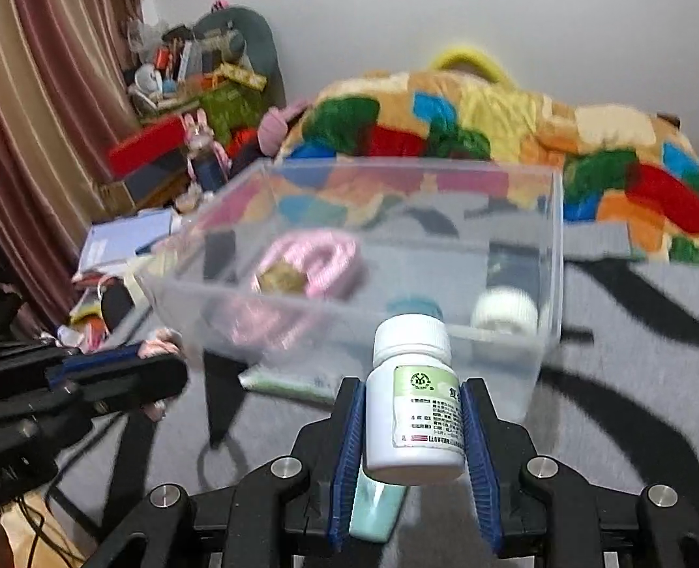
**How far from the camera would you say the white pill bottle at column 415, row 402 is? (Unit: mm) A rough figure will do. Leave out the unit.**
103

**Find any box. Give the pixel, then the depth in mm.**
column 554, row 252, 181 millimetres

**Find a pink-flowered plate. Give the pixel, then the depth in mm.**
Not visible

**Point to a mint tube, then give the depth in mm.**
column 378, row 506, 165 millimetres

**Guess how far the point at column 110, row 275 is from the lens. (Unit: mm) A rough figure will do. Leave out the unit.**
813

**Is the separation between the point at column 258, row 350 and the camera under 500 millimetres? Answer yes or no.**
Yes

